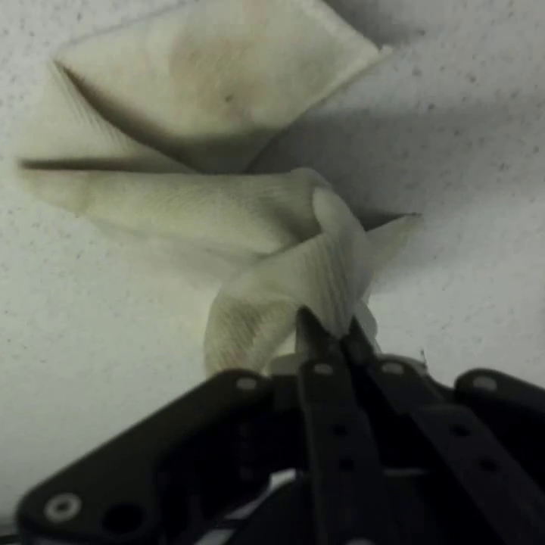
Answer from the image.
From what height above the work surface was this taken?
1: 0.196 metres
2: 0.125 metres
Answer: 1
